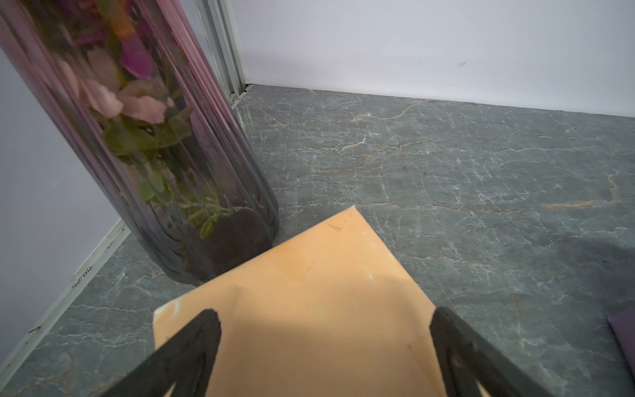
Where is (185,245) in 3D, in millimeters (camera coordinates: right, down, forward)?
(-88, 31, 145)

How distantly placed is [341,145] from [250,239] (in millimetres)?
175

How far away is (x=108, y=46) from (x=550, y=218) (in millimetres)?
342

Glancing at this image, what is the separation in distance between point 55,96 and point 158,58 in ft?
0.133

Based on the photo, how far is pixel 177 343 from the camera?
0.237 ft

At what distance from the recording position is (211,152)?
5.16 inches

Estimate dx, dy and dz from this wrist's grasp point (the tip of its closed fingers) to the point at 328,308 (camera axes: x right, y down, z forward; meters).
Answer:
(0.004, 0.003, 0.017)

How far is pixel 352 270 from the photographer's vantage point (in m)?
0.125

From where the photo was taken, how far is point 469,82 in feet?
1.191

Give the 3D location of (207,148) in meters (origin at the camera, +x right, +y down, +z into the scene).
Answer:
(-0.065, -0.025, 0.128)

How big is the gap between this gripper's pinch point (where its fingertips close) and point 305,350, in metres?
0.018

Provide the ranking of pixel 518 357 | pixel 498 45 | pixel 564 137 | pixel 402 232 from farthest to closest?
pixel 498 45, pixel 564 137, pixel 402 232, pixel 518 357

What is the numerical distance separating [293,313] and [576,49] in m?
0.487

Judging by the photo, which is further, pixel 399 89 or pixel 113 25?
pixel 399 89

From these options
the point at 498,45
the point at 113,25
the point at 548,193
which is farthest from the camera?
the point at 498,45

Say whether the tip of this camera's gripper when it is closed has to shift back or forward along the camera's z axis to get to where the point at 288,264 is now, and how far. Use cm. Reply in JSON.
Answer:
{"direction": "forward", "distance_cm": 3.2}

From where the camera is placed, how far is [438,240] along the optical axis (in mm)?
206

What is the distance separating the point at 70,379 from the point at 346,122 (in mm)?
349

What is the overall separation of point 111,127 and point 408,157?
271 millimetres

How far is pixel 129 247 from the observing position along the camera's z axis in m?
0.210

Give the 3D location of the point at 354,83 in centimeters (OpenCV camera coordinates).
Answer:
(6.0, -18.7, 39.9)

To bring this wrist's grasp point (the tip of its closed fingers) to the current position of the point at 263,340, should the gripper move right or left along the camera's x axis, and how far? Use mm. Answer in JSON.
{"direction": "left", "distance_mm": 26}

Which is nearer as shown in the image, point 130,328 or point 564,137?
point 130,328

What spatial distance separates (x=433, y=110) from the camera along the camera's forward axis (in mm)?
345

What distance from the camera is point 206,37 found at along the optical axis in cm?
36.7

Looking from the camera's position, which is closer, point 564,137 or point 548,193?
point 548,193

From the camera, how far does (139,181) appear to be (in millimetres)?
114
